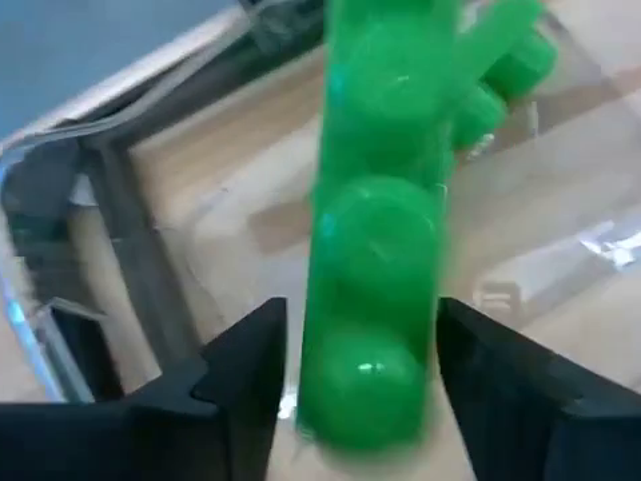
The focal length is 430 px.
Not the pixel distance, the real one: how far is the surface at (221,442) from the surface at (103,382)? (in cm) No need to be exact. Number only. 21
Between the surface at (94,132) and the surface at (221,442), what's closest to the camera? surface at (221,442)
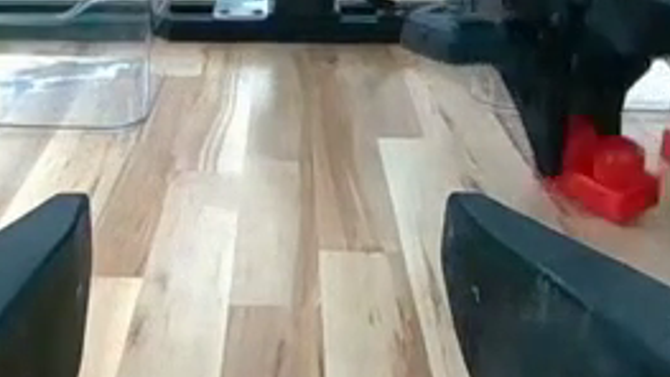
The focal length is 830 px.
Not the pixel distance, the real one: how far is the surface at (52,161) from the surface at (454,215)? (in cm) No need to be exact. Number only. 45
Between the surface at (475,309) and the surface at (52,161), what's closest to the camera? surface at (475,309)
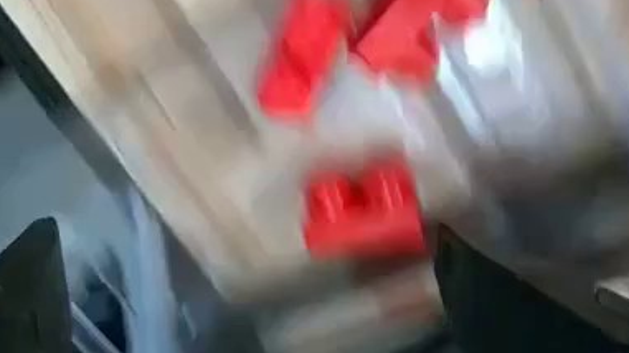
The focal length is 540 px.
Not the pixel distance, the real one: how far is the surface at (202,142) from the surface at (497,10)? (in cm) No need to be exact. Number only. 18
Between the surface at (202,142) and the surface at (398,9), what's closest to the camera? surface at (398,9)
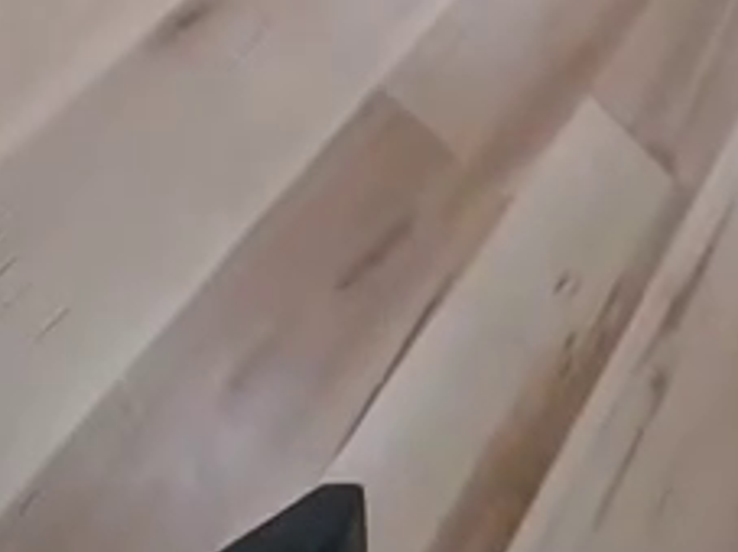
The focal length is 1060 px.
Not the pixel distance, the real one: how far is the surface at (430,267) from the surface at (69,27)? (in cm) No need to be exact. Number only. 9
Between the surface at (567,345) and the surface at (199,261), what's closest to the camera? surface at (199,261)
